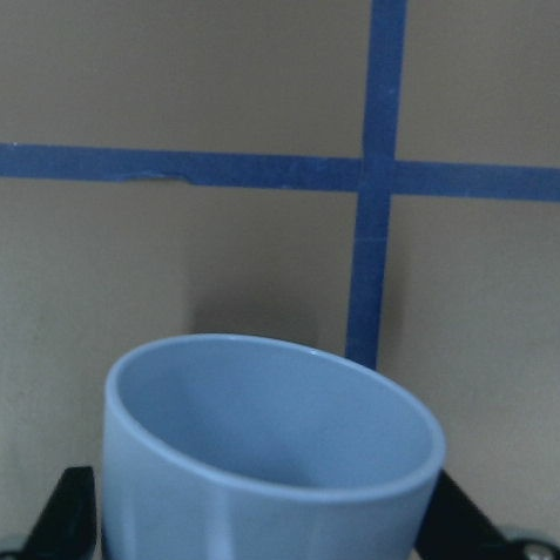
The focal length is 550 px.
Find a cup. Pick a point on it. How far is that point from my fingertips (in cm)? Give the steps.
Where the fingertips would meet: pixel (248, 479), depth ≈ 16.0 cm
Cup: pixel (256, 451), depth ≈ 15.9 cm
Forward = object depth − fingertip depth = 15.9 − 16.0 = -0.1 cm
Right of the fingertips ≈ 0.2 cm
Down from the fingertips ≈ -0.9 cm
Total distance = √(forward² + right² + down²) = √((-0.1)² + 0.2² + (-0.9)²) = 0.9 cm
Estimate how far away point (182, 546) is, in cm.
10.7
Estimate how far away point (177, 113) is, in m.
0.16
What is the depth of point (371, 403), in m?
0.16
